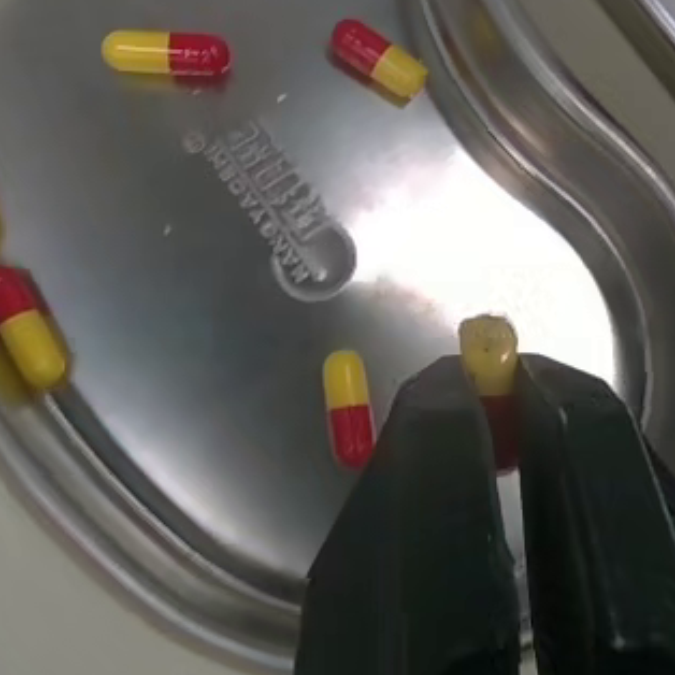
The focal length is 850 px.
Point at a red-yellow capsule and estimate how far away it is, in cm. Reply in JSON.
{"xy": [192, 56], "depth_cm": 15.8}
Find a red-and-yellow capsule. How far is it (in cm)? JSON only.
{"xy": [345, 372], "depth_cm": 15.1}
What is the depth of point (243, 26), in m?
0.165
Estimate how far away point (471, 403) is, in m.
0.080
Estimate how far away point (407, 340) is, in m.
0.157
